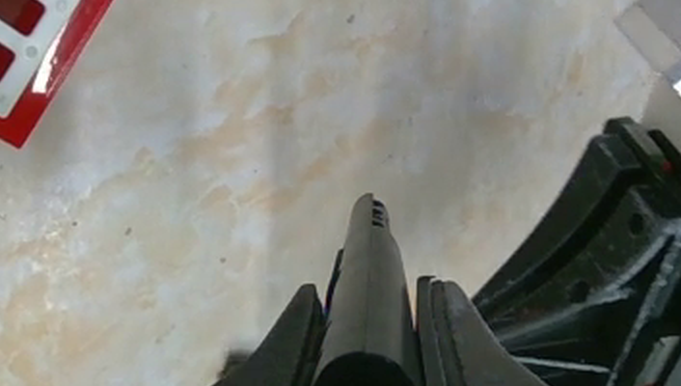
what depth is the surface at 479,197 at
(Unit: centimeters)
42.7
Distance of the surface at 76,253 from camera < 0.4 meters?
yes
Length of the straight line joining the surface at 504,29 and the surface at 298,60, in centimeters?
13.4
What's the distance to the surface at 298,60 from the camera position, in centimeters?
32.1
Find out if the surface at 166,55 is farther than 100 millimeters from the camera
yes
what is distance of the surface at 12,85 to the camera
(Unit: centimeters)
21.3
